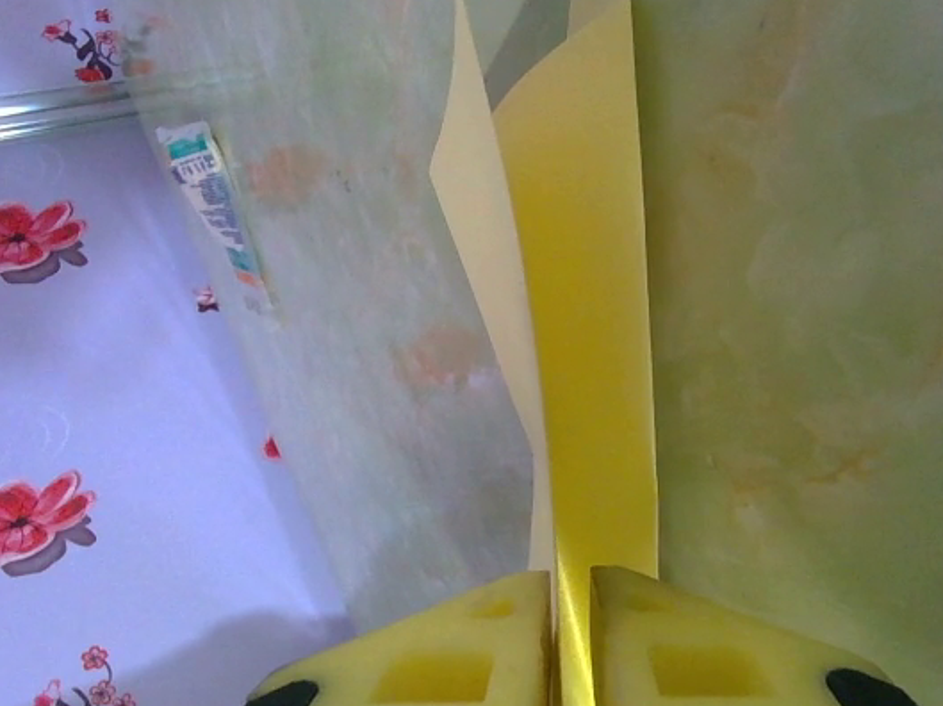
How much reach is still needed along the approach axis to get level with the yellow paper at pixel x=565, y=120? 4.0 centimetres
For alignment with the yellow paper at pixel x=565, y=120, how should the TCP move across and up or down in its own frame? left 0.1 centimetres and up 5.7 centimetres
